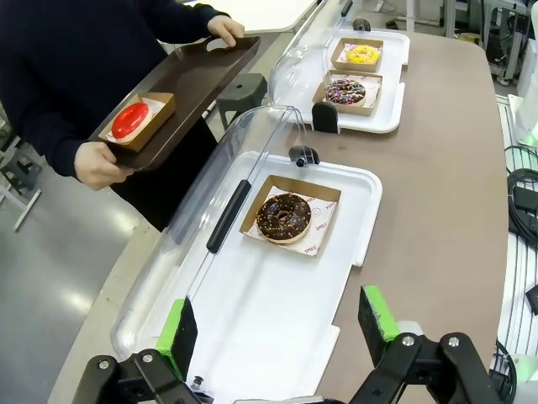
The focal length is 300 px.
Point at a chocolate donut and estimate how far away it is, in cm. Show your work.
Position in the image: (282, 219)
Endpoints: (265, 237), (303, 199)
Size in pixels = √((303 − 265)² + (237 − 199)²) = 54 px
Actual size ≈ 9.4 cm
Depth = focal length × actual size ÷ size in pixels = 300 × 9.4 ÷ 54 = 52.2 cm
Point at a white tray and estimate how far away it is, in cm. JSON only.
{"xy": [266, 300], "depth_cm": 46.6}
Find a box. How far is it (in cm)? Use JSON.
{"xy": [346, 65], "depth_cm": 72.3}
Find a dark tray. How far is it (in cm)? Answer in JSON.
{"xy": [195, 73], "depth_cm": 61.1}
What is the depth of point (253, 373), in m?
0.406
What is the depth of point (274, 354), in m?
0.416
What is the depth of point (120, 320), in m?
0.334
